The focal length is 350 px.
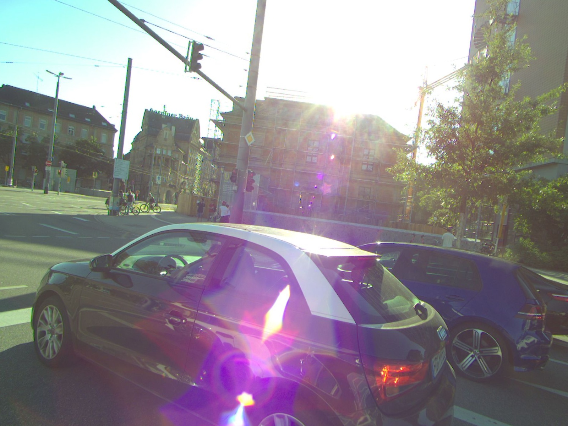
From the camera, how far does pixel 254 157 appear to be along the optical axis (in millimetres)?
38560

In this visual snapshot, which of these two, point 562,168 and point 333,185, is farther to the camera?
point 333,185

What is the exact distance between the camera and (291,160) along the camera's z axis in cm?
3761

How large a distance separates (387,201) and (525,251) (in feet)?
52.6

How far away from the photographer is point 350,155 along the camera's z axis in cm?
3796

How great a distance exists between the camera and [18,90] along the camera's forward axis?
79.4 m

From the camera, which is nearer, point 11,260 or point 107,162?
point 11,260

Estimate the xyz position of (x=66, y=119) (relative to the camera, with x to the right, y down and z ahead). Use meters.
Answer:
(-48.14, -20.00, 81.57)

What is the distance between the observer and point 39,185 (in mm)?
71031

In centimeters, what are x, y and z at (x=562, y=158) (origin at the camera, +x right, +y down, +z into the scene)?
(632, -120, 764)

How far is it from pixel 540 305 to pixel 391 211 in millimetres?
34893

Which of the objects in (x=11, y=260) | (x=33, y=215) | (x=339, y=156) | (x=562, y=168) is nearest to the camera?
(x=11, y=260)

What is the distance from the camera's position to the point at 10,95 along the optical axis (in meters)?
77.1

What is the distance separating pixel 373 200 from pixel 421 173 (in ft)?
90.8

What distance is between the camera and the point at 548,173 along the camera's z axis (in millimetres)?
25992

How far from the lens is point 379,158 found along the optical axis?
3767cm

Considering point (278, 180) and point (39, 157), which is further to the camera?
point (39, 157)

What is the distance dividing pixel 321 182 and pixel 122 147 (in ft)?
64.0

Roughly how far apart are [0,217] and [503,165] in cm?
1883

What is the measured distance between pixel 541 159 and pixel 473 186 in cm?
206

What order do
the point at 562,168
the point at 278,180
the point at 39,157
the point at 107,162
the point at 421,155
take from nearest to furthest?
1. the point at 421,155
2. the point at 562,168
3. the point at 278,180
4. the point at 39,157
5. the point at 107,162

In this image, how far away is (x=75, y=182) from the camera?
68.0m

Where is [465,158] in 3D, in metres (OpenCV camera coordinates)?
(4.78, -1.37, 8.97)
